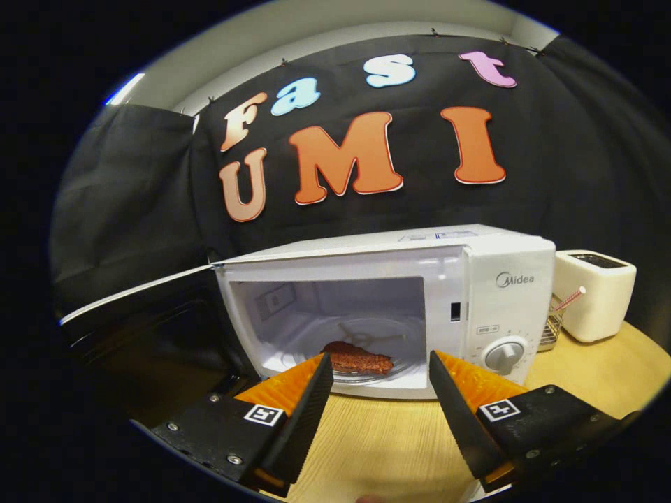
What's the depth of the white microwave oven at [507, 279] in this frame? Roughly is fine.
Close to 0.13m.
Is distance camera to the surface at [386, 174] smaller than 1m?
yes
Is the surface at [259, 348] less than 0.18m away from where the picture was taken?
no
Based on this photo, what's the distance between the surface at [396, 103] and the white microwave oven at [507, 279]? Roughly is fine.
The distance is about 0.68m.
